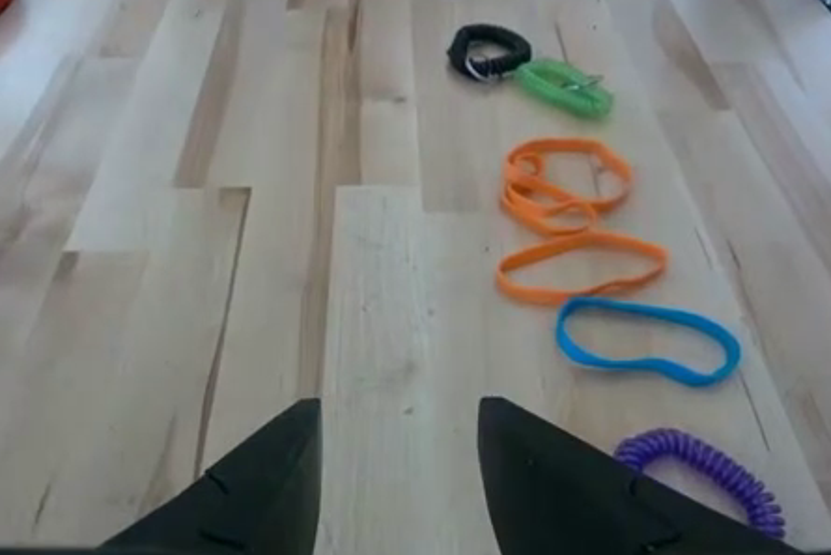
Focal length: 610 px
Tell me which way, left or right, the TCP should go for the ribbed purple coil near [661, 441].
The answer is right.

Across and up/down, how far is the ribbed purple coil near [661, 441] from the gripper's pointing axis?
Go 0.101 metres right and 0.061 metres down.

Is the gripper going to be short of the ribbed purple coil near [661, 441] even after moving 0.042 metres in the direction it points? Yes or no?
yes

